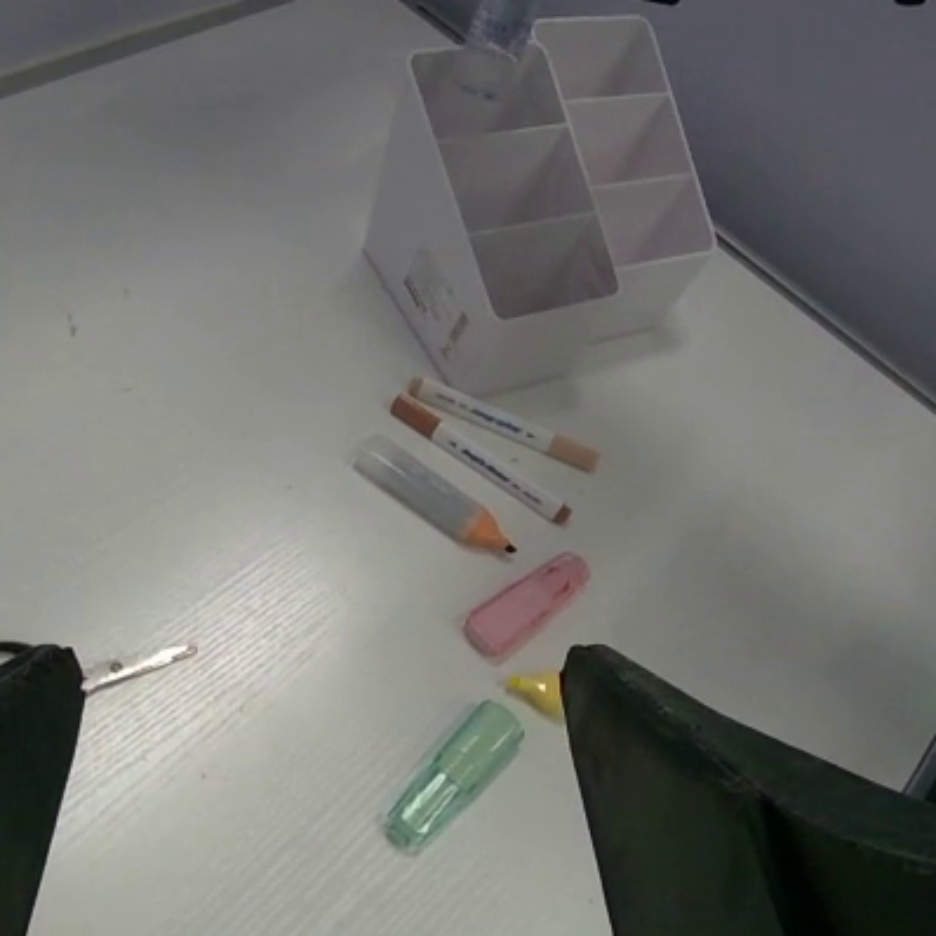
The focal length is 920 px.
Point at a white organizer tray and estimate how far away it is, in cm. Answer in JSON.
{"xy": [539, 229], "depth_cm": 53.0}
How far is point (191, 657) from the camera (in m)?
0.443
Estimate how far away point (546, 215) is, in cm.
57.5
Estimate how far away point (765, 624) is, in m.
0.533
